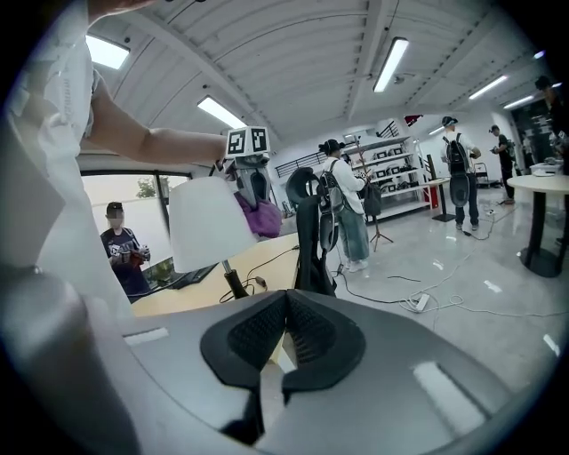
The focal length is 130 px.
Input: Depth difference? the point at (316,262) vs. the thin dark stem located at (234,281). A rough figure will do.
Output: Something like 0.4 metres.
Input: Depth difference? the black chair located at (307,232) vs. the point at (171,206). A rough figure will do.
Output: Something like 0.3 metres.
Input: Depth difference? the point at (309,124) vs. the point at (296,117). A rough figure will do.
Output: Something like 0.4 metres.
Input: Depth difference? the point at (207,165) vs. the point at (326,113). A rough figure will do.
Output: Something like 0.6 metres.
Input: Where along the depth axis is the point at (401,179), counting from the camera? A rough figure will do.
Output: Its depth is about 2.7 metres.
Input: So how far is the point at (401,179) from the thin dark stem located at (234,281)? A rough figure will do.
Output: Around 4.1 metres, point to point.
